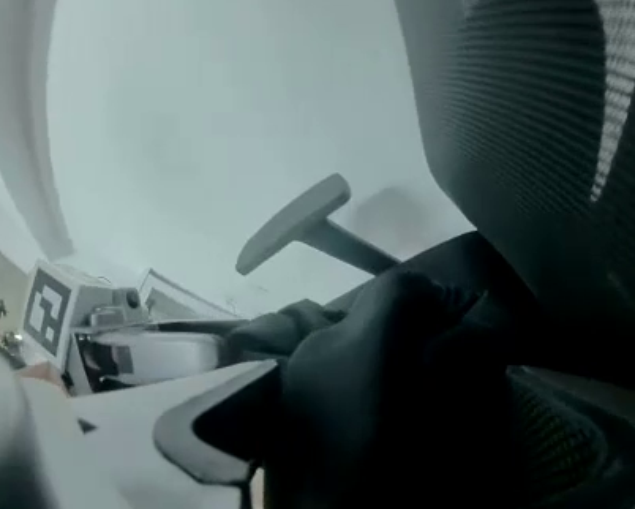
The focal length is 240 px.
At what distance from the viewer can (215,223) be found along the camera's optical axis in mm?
683

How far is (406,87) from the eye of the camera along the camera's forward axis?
0.270 m

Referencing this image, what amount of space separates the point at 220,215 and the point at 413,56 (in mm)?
601

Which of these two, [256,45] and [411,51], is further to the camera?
[256,45]

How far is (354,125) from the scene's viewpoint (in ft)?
1.131

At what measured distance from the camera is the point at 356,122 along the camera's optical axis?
0.339m

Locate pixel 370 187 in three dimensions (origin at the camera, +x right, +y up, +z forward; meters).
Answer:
(0.098, 0.130, 0.440)

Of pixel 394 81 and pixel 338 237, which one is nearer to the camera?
pixel 394 81

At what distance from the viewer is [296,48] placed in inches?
10.73

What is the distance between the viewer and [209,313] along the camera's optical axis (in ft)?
4.622

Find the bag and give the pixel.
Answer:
(405, 435)

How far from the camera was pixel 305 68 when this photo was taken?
29.3cm

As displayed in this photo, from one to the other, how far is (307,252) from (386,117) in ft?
1.444

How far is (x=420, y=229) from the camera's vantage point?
498 mm

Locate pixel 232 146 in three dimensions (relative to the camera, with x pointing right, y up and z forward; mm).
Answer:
(-170, 202, 445)

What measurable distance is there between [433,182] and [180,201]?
63.4cm

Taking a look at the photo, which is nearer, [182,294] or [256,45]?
[256,45]

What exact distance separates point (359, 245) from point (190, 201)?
0.482m
